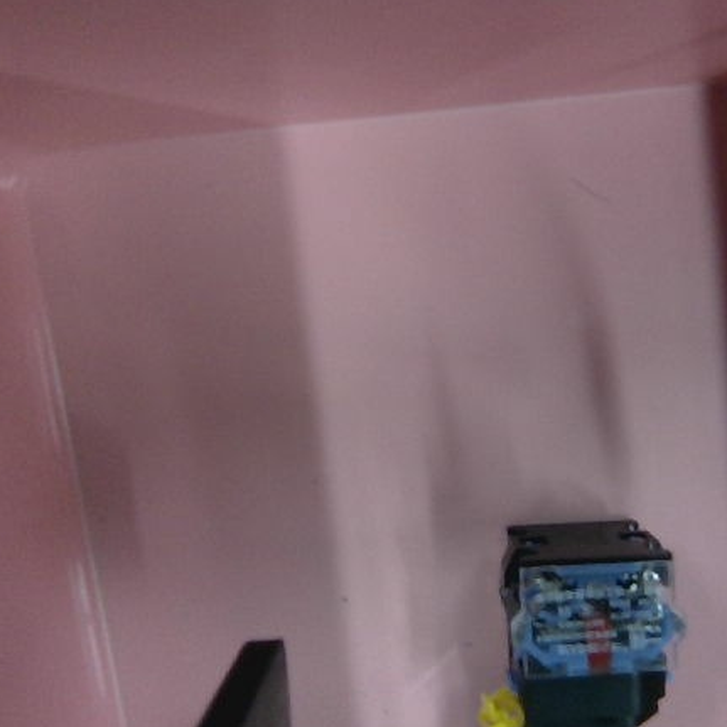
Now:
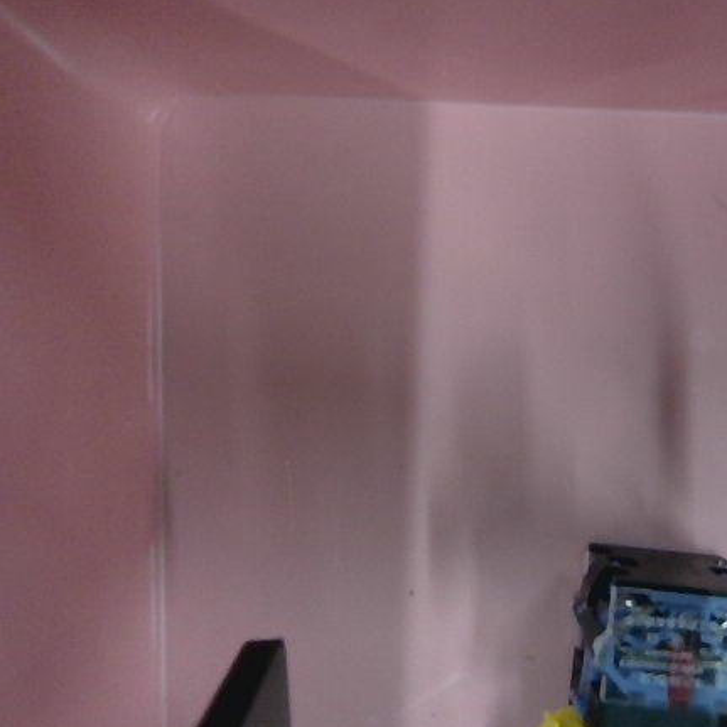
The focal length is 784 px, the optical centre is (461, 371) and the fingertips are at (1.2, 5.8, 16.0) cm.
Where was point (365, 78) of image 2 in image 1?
[210, 116]
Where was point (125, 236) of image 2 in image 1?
[4, 300]
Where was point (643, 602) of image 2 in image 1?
[552, 578]
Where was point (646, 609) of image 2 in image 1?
[556, 585]
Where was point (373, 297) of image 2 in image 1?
[261, 321]
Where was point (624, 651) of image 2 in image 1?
[540, 628]
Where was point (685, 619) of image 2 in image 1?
[593, 589]
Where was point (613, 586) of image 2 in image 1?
[521, 567]
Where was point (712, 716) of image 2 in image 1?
[633, 674]
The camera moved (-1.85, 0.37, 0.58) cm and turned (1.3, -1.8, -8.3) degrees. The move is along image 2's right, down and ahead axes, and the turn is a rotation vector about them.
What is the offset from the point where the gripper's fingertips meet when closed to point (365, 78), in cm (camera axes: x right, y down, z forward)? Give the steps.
Same point in image 1: (210, 116)
Lens distortion: small
Without the rotation = (210, 116) rotated by (-1.3, 1.8, 8.3) degrees = (276, 106)
Parallax in x = 276 − 365 = -89 px
Pixels from centre = 276 − 461 = -185 px
Depth = (focal length × move right − pixels from centre × move ahead) / parallax = (784 × (-1.85) − (-185) × 0.58) / (-89) = (-1450.4 − (-107.3)) / (-89) = -1343.1 / (-89) = 15.1 cm
Right of the camera = (x − centre x) × depth / focal length = (365 − 461) × 15.1 / 784 = -1.8 cm
Down from the camera = (y − centre y) × depth / focal length = (78 − 371) × 15.1 / 784 = -5.6 cm
From the fingertips = (right, down, depth) − fingertips = (-1.8, -5.6, 15.1) − (1.2, 5.8, 16.0) = (-3.0, -11.4, -0.9) cm
Would the fingertips close on that exact spot? no
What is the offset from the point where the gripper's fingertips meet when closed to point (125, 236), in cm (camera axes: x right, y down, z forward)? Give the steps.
Same point in image 1: (4, 300)
Lens distortion: small
Without the rotation = (4, 300) rotated by (-1.3, 1.8, 8.3) degrees = (51, 257)
Parallax in x = 51 − 125 = -74 px
Pixels from centre = 51 − 461 = -410 px
Depth = (focal length × move right − pixels from centre × move ahead) / parallax = (784 × (-1.85) − (-410) × 0.58) / (-74) = (-1450.4 − (-237.8)) / (-74) = -1212.6 / (-74) = 16.4 cm
Right of the camera = (x − centre x) × depth / focal length = (125 − 461) × 16.4 / 784 = -7.0 cm
Down from the camera = (y − centre y) × depth / focal length = (236 − 371) × 16.4 / 784 = -2.8 cm
From the fingertips = (right, down, depth) − fingertips = (-7.0, -2.8, 16.4) − (1.2, 5.8, 16.0) = (-8.2, -8.6, 0.4) cm
Would the fingertips close on that exact spot? no
